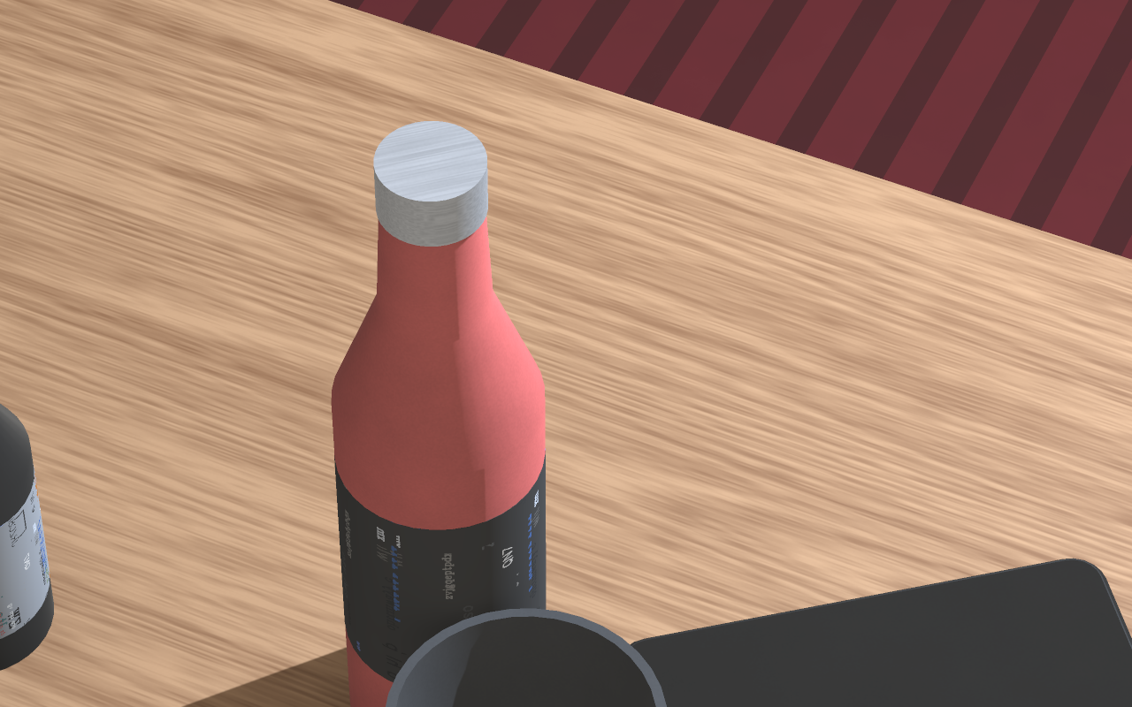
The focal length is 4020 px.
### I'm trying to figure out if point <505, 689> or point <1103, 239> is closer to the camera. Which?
point <505, 689>

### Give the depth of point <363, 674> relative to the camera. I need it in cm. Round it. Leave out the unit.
119

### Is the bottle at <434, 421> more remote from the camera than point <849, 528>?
No

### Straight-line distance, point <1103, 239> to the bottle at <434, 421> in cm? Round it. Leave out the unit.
152

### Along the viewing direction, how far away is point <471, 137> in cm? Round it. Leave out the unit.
106

